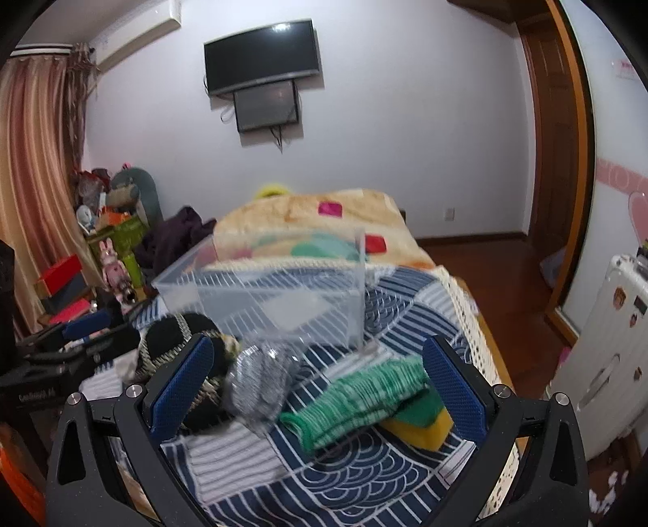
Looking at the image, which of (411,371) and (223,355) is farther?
(223,355)

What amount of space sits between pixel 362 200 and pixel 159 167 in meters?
1.526

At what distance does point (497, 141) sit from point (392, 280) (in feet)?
6.165

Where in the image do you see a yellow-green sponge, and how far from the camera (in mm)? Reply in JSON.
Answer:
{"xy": [425, 425], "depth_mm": 134}

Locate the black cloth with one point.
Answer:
[182,336]

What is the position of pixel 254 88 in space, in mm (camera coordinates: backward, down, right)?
(-1194, -1097, -375)

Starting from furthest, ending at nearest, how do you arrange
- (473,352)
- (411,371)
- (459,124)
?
(459,124) > (473,352) > (411,371)

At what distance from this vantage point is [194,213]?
93.3 centimetres

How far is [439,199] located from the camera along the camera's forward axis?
5.236ft

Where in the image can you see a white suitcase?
(608, 364)

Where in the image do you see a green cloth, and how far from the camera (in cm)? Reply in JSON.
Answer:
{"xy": [365, 397], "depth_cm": 14.9}

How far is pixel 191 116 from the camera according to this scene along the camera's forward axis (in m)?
1.311

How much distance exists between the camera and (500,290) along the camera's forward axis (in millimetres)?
1182

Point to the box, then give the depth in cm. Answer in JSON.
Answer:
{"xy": [266, 296], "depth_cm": 23.2}

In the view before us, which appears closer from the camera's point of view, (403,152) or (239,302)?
(239,302)

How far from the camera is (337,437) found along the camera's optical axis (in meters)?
0.142

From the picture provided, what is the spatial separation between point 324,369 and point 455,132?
180.0cm

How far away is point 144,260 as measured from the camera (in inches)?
33.64

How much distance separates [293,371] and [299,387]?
2.2 cm

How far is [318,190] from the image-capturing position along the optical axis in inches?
62.55

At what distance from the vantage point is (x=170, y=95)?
120.8 centimetres

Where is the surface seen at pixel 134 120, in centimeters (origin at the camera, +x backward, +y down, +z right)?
(-126.0, -112.5, -137.7)
